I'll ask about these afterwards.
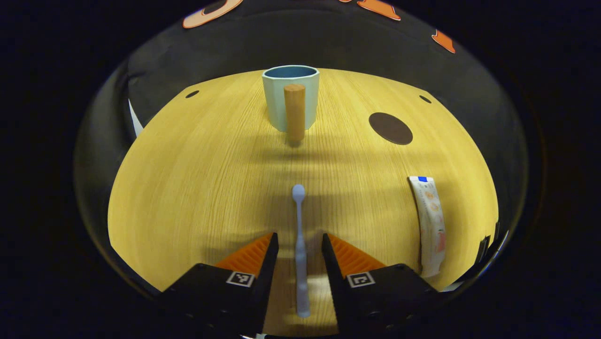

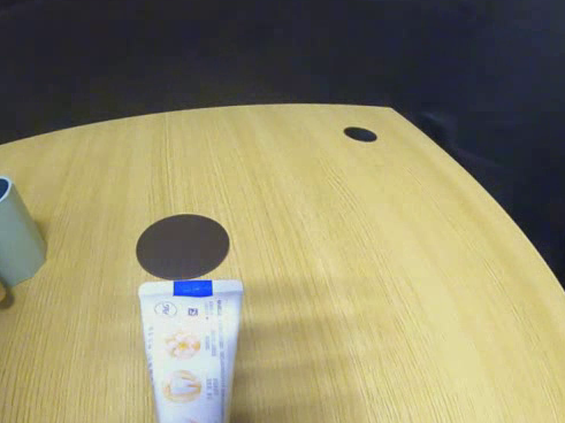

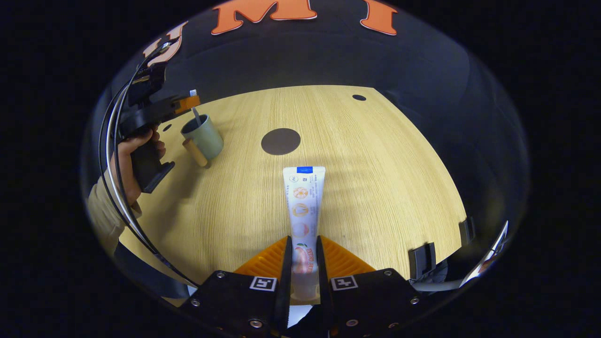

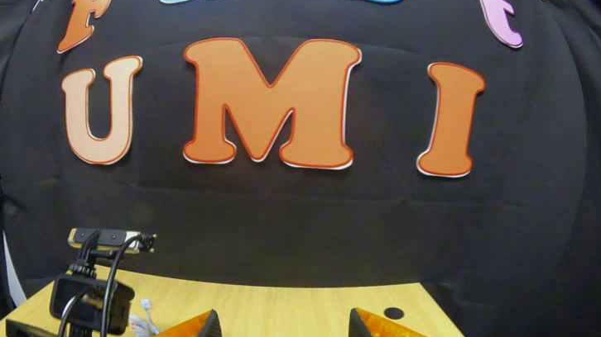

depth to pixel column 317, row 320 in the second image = 29cm
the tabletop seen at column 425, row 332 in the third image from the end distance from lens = 29cm
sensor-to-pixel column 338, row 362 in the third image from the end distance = 26cm
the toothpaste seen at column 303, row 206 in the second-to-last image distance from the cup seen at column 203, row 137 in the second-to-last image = 29cm
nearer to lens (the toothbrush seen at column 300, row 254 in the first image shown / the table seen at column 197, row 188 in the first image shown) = The toothbrush
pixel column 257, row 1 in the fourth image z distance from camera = 49cm
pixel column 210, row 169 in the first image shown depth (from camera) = 19cm
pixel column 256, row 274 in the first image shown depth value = 7cm
